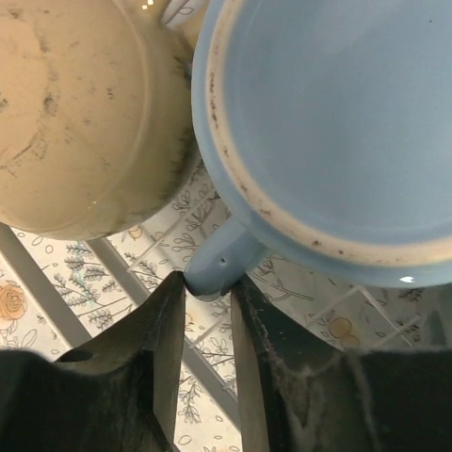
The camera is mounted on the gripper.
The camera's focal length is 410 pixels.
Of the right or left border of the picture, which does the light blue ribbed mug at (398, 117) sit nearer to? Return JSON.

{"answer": "right"}

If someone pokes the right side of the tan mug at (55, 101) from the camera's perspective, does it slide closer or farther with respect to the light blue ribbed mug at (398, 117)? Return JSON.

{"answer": "farther"}

